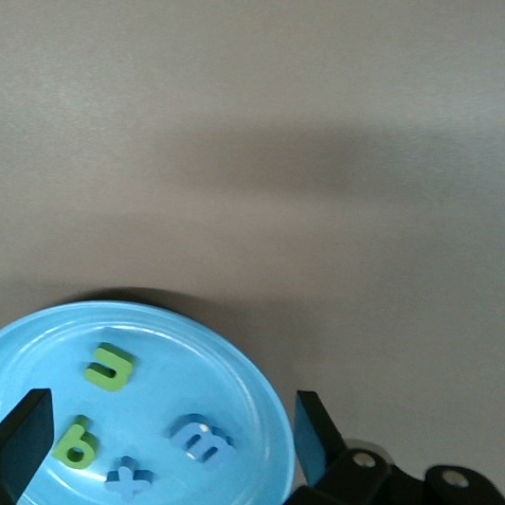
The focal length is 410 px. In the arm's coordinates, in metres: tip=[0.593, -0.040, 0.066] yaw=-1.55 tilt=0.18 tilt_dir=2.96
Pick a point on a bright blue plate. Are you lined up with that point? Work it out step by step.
Bright blue plate: at (175, 344)
Going straight down, the gripper lands at: (184, 340)
Gap right in the image: about -0.005 m
Gap up in the image: about -0.004 m
Image right, in the arm's axes = (cos(yaw), sin(yaw)) = (cos(-1.55), sin(-1.55)) = (0.021, -1.000)
Image up, in the arm's axes = (-sin(yaw), cos(yaw)) = (1.000, 0.021)
Move = gap right * image right + gap up * image up = -0.005 * (0.021, -1.000) + (-0.004) * (1.000, 0.021) = (-0.004, 0.005) m
New position = tip + move = (0.593, -0.040) + (-0.004, 0.005) = (0.589, -0.035) m
Length of the move = sqrt((-0.004)^2 + 0.005^2) = 0.006 m
Lined up (within 0.02 m)? 0.006 < 0.02, so yes
